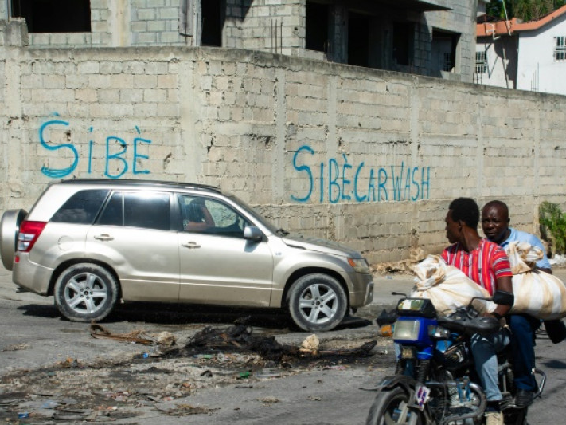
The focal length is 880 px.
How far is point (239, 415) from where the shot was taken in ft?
22.5

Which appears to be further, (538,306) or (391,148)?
(391,148)

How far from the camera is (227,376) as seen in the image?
326 inches

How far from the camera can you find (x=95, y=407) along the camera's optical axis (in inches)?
274

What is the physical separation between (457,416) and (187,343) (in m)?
4.90

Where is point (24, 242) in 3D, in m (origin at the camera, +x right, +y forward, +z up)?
(-3.16, 10.88, -0.36)

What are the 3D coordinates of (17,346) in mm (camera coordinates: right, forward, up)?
(-2729, 9175, -1378)

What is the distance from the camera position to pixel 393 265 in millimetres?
17424

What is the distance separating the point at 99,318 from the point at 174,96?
4.70 meters

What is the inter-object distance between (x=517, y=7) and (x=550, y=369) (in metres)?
43.2

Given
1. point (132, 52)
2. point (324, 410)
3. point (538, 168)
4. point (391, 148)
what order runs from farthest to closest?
point (538, 168)
point (391, 148)
point (132, 52)
point (324, 410)

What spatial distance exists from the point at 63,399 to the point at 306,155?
927 cm

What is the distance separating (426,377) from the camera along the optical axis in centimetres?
530

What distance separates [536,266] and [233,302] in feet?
17.8

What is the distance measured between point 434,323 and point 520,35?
3526cm

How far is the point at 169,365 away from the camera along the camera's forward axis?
28.4 feet

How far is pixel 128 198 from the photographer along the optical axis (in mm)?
10987

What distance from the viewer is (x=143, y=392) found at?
750 cm

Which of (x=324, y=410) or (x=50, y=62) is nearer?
(x=324, y=410)

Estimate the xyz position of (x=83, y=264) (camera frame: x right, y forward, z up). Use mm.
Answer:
(-2425, 10828, -631)

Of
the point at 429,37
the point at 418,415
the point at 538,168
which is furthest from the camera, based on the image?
the point at 429,37

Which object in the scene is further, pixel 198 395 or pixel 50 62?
pixel 50 62

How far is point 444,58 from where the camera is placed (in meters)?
34.2
